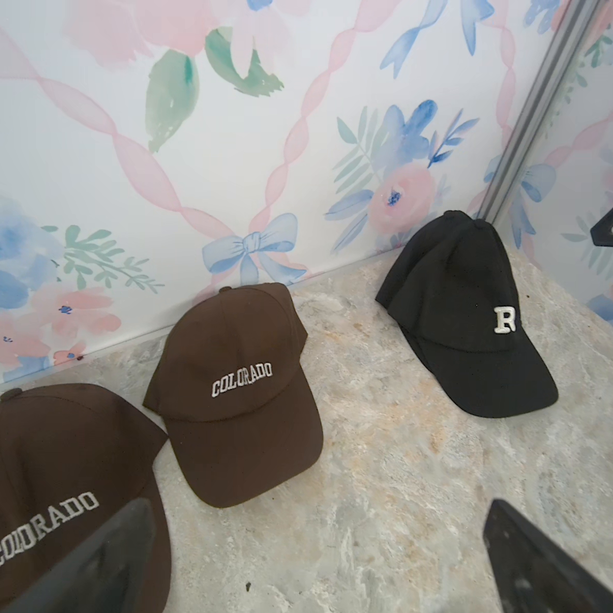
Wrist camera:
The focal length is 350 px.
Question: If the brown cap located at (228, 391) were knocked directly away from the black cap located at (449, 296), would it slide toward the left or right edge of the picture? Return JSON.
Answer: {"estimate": "left"}

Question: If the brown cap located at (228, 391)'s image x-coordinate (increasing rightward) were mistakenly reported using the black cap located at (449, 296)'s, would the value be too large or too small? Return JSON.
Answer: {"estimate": "too large"}

